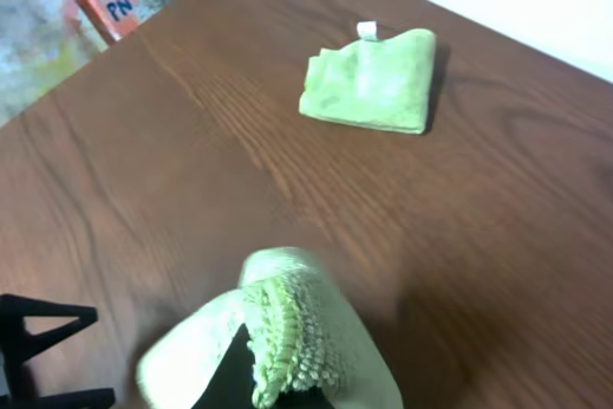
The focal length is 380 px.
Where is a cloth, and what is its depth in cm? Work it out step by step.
Pixel: (371, 77)
Edges: (309, 67), (430, 83)
Apparent size = √((430 - 309)² + (83 - 67)²) = 122 px
Real size ≈ 15.0 cm
Distance from the camera = focal length × real size / apparent size = 380 × 15.0 / 122 = 46.7 cm
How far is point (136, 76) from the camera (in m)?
0.648
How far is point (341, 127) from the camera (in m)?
0.486
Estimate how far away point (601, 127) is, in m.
0.395
